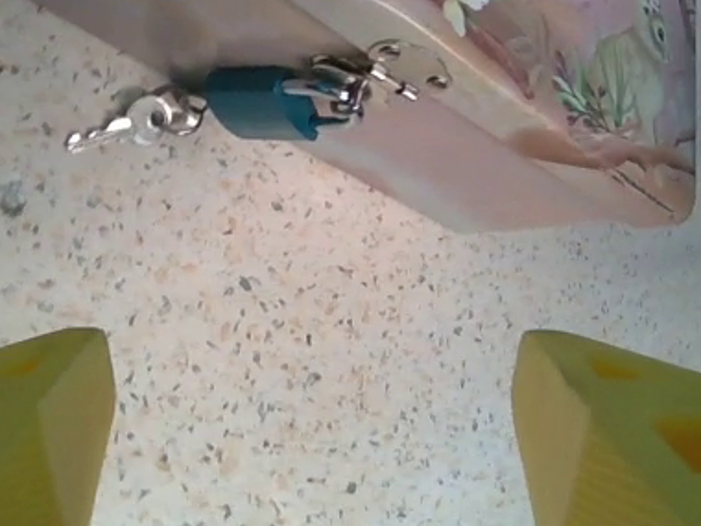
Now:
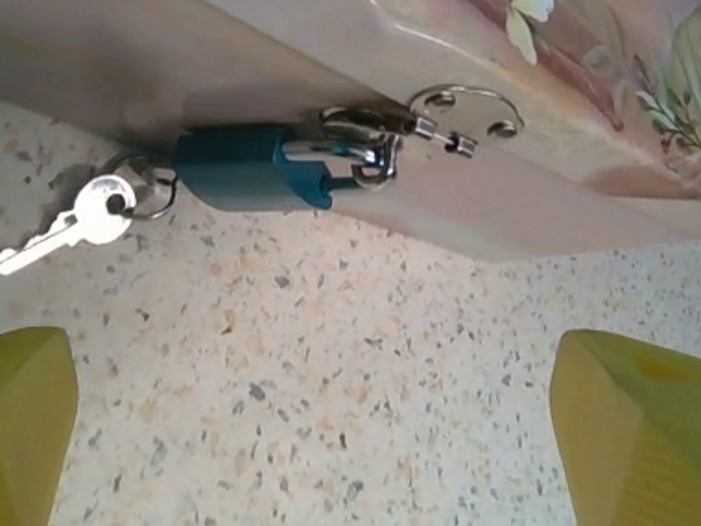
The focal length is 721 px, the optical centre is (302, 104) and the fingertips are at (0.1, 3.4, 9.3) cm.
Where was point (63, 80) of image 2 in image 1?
[131, 18]
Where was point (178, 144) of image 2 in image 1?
[208, 78]
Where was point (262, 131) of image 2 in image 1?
[269, 71]
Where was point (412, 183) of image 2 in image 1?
[381, 133]
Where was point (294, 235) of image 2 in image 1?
[291, 173]
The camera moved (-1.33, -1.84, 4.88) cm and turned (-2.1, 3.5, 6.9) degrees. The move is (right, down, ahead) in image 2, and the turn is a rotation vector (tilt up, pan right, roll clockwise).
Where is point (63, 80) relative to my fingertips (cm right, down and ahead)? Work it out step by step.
Same point in image 1: (131, 18)
Lens distortion: small
Corrected for the turn = (131, 18) rotated by (2.1, -3.5, -6.9) degrees = (72, 14)
Disparity in y = 14 - 80 = -66 px
Pixels from centre = 14 - 104 = -90 px
Depth = (focal length * move down - pixels from centre * move ahead) / disparity = (721 * (-1.84) - (-90) * 4.88) / (-66) = (-1326.64 - (-439.2)) / (-66) = -887.44 / (-66) = 13.4 cm
Right of the camera = (x - centre x) * depth / focal length = (63 - 302) * 13.4 / 721 = -4.4 cm
Down from the camera = (y - centre y) * depth / focal length = (80 - 104) * 13.4 / 721 = -0.4 cm
From the fingertips = (right, down, depth) - fingertips = (-4.4, -0.4, 13.4) - (0.1, 3.4, 9.3) = (-4.5, -3.8, 4.1) cm
Would the fingertips close on that exact spot? no
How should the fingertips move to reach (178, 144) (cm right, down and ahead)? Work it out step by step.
Same point in image 1: (208, 78)
Lens distortion: small
Corrected for the turn = (208, 78) rotated by (2.1, -3.5, -6.9) degrees = (159, 65)
Disparity in y = 65 - 144 = -79 px
Pixels from centre = 65 - 104 = -39 px
Depth = (focal length * move down - pixels from centre * move ahead) / disparity = (721 * (-1.84) - (-39) * 4.88) / (-79) = (-1326.64 - (-190.32)) / (-79) = -1136.32 / (-79) = 14.4 cm
Right of the camera = (x - centre x) * depth / focal length = (178 - 302) * 14.4 / 721 = -2.5 cm
Down from the camera = (y - centre y) * depth / focal length = (144 - 104) * 14.4 / 721 = 0.8 cm
From the fingertips = (right, down, depth) - fingertips = (-2.5, 0.8, 14.4) - (0.1, 3.4, 9.3) = (-2.6, -2.6, 5.1) cm
Would the fingertips close on that exact spot? no
